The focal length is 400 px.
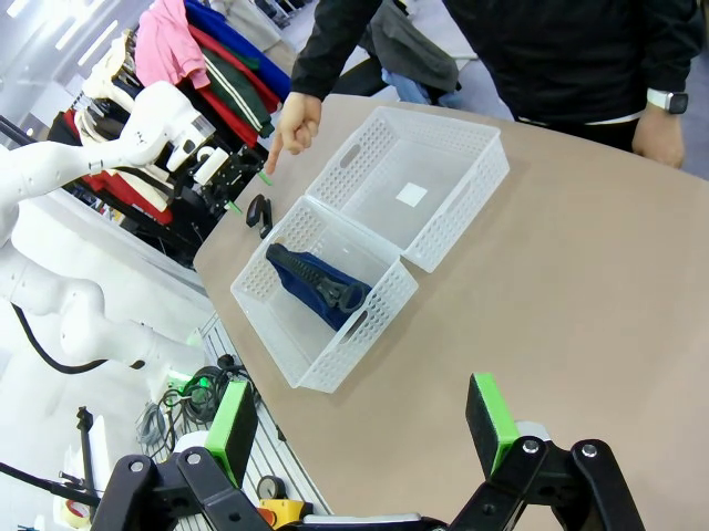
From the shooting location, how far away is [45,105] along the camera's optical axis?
12.868ft

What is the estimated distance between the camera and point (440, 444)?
1.345 feet

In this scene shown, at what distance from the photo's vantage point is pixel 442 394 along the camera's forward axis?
44.1cm

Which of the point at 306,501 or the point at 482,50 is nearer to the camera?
the point at 482,50

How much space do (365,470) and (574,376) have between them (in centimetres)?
26.6

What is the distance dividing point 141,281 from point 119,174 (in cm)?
57.0

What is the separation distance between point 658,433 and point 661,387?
1.74 inches

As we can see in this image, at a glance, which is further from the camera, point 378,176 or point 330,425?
point 378,176

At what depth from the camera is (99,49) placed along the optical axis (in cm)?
397.1

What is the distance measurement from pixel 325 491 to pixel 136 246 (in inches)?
83.58

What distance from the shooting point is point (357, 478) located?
448 mm

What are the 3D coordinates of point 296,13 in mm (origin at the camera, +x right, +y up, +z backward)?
(-824, 3669, -4822)

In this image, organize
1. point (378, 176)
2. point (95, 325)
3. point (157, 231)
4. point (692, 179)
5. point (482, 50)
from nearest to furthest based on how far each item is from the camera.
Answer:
1. point (692, 179)
2. point (482, 50)
3. point (378, 176)
4. point (95, 325)
5. point (157, 231)

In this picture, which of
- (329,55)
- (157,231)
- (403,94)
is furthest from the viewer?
(157,231)

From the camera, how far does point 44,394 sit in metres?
1.583

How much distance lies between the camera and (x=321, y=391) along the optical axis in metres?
0.551

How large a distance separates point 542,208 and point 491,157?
94 mm

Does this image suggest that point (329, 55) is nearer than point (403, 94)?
Yes

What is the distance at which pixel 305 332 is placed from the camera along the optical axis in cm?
63.1

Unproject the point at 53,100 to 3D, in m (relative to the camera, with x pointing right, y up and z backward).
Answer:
(-4.072, 2.346, -3.978)

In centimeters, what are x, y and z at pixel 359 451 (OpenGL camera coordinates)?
(0.6, -22.2, -46.6)

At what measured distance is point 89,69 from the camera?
406.6 centimetres

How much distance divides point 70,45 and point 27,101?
0.954 m
